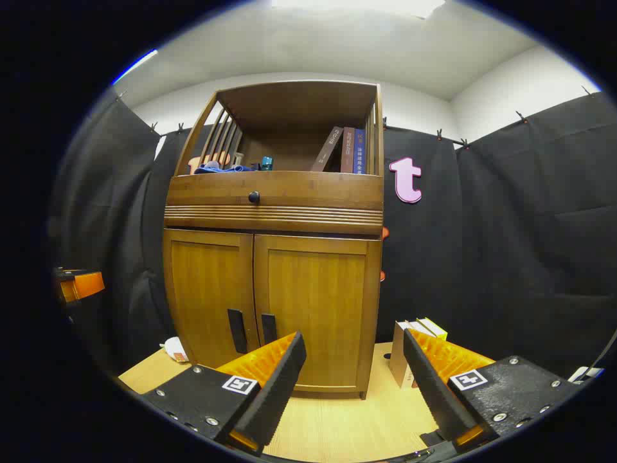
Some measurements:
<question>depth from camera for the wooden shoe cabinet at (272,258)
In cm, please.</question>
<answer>approximately 44.2 cm</answer>
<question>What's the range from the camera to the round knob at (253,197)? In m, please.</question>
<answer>approximately 0.433 m</answer>
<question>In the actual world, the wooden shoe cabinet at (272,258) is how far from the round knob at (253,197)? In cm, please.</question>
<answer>approximately 15.4 cm</answer>
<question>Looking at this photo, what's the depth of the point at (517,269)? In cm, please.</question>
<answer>approximately 54.5 cm</answer>
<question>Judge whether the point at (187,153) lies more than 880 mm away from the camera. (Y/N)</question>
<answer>N</answer>
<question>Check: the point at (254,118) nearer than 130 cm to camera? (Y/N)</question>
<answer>Y</answer>
